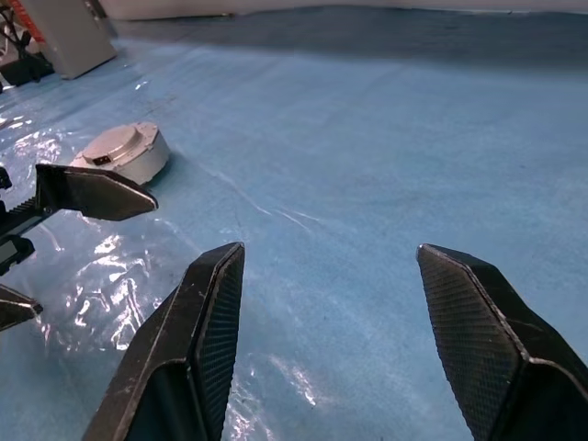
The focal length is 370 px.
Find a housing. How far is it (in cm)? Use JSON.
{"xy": [122, 154], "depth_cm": 33.1}
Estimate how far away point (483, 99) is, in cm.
31.5
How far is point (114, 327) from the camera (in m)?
0.238
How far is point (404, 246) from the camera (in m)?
0.222
